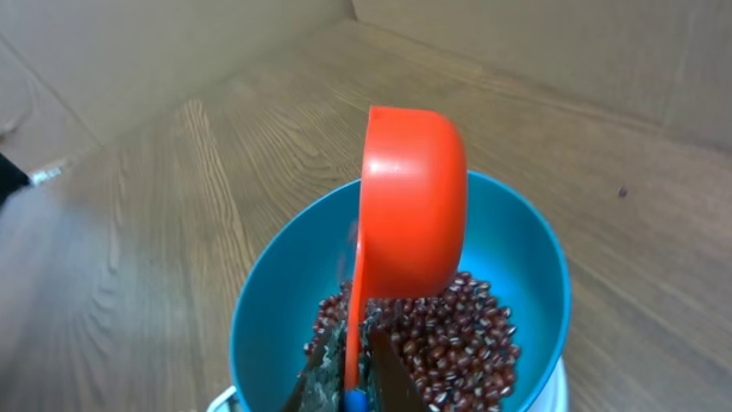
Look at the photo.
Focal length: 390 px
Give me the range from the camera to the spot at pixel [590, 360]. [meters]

0.229

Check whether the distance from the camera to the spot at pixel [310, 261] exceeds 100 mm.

Yes.

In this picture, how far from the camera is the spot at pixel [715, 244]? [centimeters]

25.2

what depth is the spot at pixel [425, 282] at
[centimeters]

11.5

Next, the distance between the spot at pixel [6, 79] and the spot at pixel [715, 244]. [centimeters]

103.6

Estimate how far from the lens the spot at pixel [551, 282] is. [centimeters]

17.5

